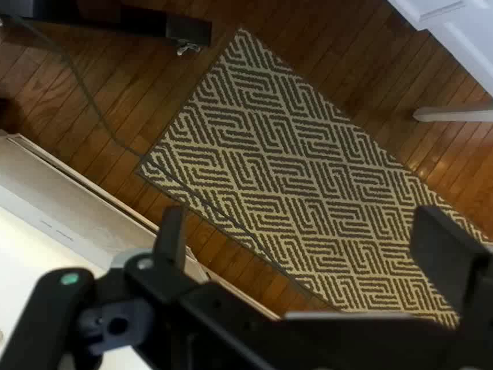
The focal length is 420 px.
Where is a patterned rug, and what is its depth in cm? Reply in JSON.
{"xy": [264, 150], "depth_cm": 143.6}
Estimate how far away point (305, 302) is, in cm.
152.6
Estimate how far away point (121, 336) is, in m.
0.114
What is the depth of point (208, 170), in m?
1.400
